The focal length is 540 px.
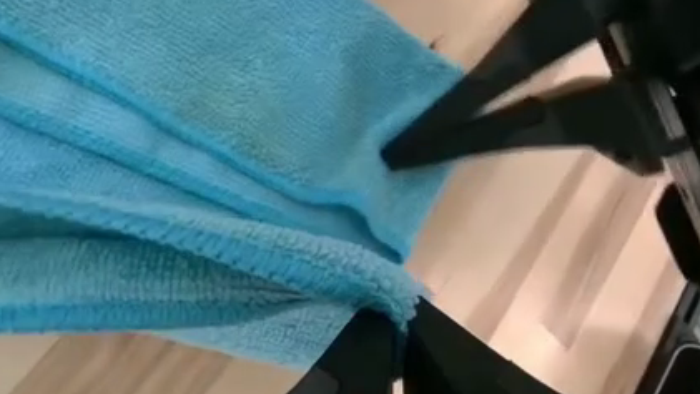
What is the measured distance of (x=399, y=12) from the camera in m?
0.216

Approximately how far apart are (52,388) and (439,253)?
0.143 meters

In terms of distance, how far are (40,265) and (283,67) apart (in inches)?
3.79

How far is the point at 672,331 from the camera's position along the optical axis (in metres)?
0.283

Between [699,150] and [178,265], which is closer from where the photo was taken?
[178,265]

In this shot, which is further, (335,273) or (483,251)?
(483,251)

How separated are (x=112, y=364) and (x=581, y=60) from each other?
0.235m

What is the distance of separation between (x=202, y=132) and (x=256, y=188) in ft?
0.081

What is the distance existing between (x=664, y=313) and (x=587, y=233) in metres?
0.073

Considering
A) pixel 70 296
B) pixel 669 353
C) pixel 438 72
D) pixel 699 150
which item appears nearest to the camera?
pixel 70 296

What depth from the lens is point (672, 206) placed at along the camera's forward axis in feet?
0.640

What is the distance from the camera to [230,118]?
6.73 inches

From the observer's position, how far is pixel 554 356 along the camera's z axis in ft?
0.802

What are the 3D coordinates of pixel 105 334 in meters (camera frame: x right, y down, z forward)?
(-0.073, 0.041, 0.157)

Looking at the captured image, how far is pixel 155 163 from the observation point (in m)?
0.159

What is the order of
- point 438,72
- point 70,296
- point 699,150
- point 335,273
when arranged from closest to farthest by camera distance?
point 335,273, point 70,296, point 699,150, point 438,72

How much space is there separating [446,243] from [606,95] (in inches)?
3.51

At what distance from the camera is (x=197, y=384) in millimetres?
169

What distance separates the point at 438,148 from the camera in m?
0.176

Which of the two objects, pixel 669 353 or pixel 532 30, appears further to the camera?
pixel 669 353

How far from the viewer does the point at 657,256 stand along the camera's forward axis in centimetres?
28.4

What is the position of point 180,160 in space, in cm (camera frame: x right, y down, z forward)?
(-5.1, -1.1, 16.3)

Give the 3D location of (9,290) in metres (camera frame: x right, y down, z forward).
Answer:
(-0.082, 0.022, 0.127)
